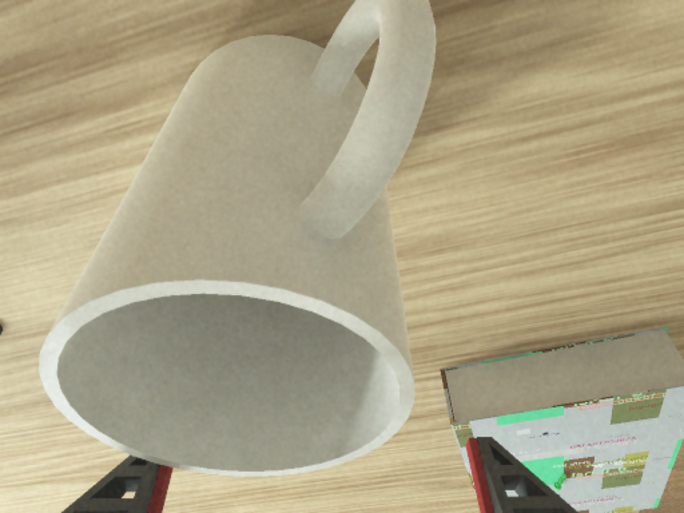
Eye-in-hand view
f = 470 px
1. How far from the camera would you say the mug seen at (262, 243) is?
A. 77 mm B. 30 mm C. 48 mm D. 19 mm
A
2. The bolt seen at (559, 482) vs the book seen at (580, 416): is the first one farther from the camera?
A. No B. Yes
B
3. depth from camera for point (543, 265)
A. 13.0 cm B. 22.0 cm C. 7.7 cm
B
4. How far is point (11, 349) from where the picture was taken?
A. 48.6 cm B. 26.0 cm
B
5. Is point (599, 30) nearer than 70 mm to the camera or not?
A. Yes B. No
B
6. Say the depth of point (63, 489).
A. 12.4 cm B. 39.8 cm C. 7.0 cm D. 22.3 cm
B
